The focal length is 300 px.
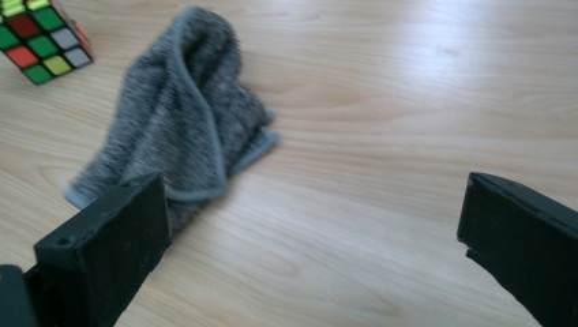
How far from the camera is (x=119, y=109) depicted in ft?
0.586

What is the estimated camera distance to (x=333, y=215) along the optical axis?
16.4 centimetres

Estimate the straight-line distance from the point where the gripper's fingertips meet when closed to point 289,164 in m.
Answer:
0.076

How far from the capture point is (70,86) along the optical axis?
0.271 m

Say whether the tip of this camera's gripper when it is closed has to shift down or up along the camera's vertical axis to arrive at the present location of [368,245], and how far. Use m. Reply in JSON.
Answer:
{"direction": "down", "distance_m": 0.036}

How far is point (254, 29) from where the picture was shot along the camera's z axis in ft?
0.929

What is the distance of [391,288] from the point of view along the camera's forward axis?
139mm

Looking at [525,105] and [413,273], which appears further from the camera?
[525,105]

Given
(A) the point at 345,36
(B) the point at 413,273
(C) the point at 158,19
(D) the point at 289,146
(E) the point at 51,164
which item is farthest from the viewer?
(C) the point at 158,19

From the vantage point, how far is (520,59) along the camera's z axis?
0.212 meters

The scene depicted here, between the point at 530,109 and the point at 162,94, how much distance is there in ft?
0.753

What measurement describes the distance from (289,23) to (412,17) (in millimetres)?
110

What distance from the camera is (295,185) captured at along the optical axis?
179mm

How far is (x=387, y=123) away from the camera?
195mm

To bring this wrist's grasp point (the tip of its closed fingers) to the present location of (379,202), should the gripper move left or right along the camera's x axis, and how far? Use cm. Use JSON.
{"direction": "right", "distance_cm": 4.2}

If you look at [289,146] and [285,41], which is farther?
[285,41]

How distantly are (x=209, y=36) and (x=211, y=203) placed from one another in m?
0.106

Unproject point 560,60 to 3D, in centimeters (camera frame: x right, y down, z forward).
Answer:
(19.0, -7.2, 20.6)

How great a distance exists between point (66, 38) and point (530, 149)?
37.4cm

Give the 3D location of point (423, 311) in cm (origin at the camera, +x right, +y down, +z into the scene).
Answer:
(6.1, 6.7, 13.2)

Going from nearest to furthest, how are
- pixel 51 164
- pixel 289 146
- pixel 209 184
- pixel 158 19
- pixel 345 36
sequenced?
pixel 209 184 < pixel 289 146 < pixel 51 164 < pixel 345 36 < pixel 158 19

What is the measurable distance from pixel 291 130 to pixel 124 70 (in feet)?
0.595

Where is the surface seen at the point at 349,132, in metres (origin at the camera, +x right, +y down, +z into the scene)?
(0.040, -0.020, 0.195)

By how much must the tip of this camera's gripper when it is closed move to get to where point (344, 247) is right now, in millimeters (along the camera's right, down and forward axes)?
(20, 37, 41)

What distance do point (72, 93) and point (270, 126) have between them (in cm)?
19.4

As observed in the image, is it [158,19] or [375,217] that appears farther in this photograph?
[158,19]

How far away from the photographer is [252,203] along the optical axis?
17.5 centimetres
